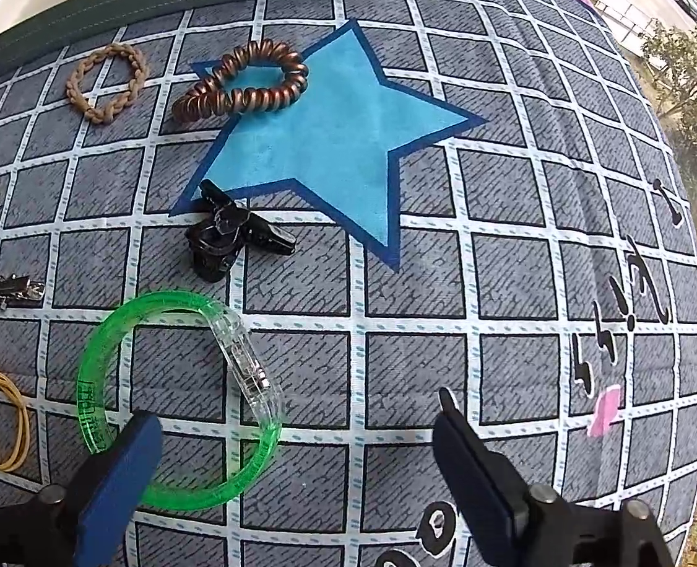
The spot at (226, 256) appears at a camera distance of 135mm.
Of the spot at (392, 191) and the spot at (369, 542), the shallower in depth is the spot at (369, 542).
The photo places the spot at (589, 170) at a depth of 168mm.
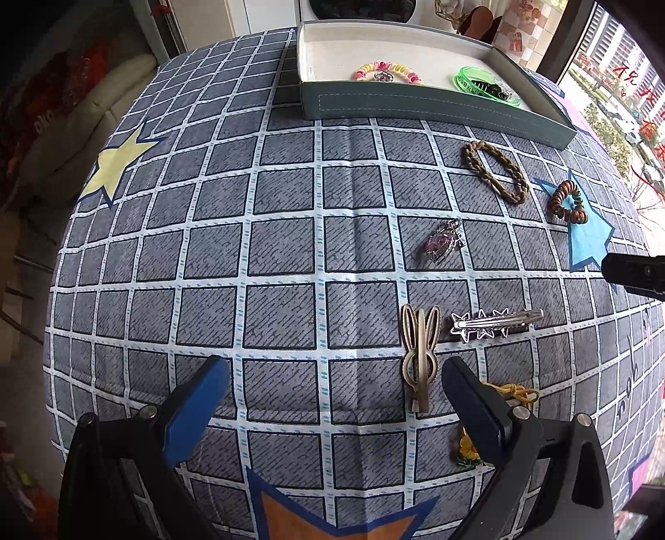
The spot at (374, 109) appears at a camera distance of 163mm.
Of the spot at (167, 329) and the spot at (389, 134), the shallower in depth is the spot at (167, 329).
The photo places the spot at (400, 244) at a depth of 140mm.
